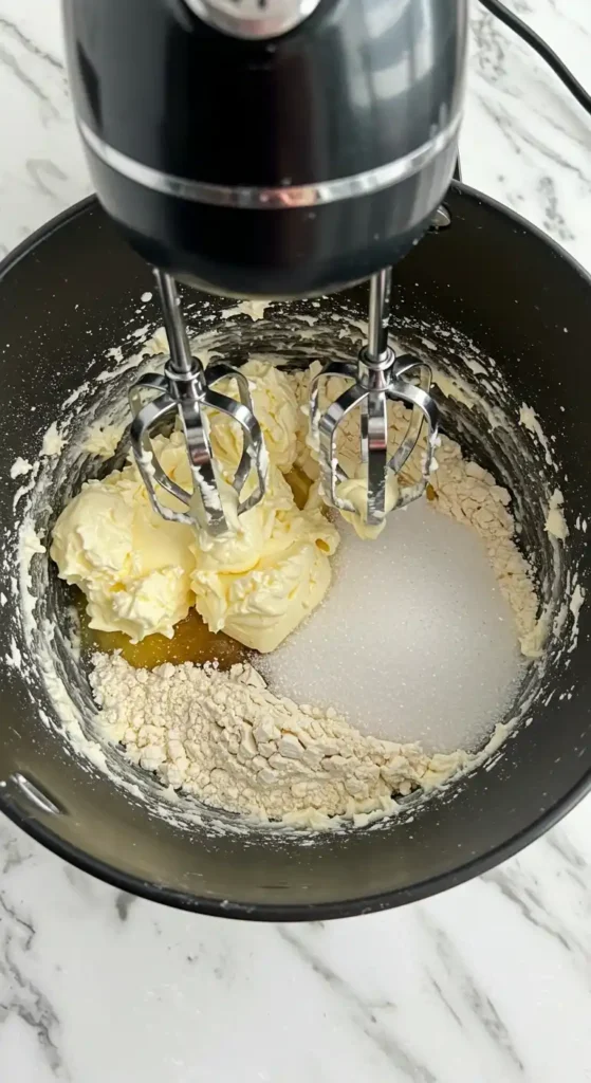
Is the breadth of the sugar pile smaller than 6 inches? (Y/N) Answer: Y
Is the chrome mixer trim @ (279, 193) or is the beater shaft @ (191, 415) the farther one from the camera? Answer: The beater shaft
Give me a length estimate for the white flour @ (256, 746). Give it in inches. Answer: 5.9 inches
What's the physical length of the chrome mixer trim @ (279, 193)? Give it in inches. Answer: 3.4 inches
